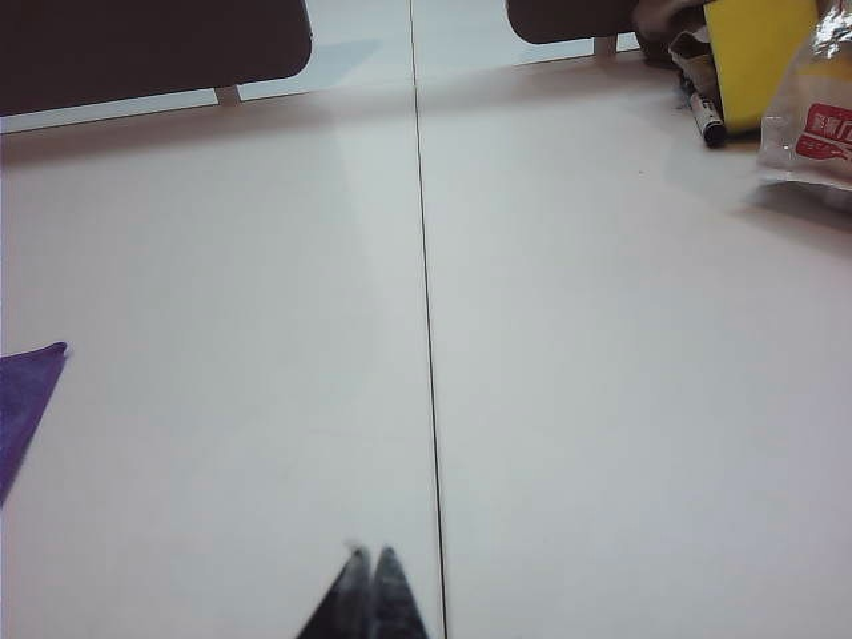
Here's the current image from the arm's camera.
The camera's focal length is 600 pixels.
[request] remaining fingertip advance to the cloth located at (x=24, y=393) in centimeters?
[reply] 17.7
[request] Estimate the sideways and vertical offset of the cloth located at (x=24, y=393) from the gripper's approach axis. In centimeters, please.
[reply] left: 20.3, down: 11.3
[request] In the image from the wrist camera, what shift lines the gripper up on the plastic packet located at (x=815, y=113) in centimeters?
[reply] right: 21.3, up: 0.3
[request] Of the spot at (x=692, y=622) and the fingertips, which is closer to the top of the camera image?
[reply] the fingertips
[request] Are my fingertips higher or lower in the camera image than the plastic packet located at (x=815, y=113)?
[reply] lower
